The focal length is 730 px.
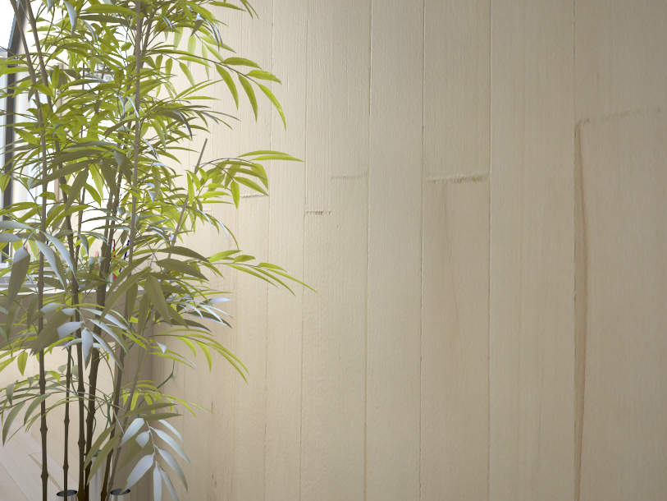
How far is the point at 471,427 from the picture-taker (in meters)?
1.33

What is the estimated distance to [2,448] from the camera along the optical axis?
340 cm

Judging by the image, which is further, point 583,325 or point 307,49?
point 307,49

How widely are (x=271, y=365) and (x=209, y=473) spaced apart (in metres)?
0.53

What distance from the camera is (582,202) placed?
1119 millimetres

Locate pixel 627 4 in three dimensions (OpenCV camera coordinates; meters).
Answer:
(0.44, -0.37, 1.04)

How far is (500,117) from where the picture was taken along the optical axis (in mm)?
1259

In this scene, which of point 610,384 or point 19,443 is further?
point 19,443

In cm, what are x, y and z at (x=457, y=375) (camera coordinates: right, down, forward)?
(23, 23, 136)

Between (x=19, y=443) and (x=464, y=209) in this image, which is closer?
(x=464, y=209)

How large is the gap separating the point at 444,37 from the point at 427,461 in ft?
2.70

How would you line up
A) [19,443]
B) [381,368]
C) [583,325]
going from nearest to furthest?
[583,325], [381,368], [19,443]

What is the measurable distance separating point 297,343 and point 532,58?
946 mm

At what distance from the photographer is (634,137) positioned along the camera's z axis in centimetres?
104

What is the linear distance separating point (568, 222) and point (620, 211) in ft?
0.31

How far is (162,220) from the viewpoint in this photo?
1.61m

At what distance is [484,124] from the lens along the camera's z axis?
4.24 ft

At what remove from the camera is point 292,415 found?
1.85 m

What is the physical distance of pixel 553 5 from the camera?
3.80ft

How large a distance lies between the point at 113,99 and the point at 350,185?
557 mm

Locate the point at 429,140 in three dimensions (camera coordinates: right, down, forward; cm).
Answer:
(19, -22, 142)

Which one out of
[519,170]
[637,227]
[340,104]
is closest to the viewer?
[637,227]

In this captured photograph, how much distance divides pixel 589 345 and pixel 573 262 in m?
0.13
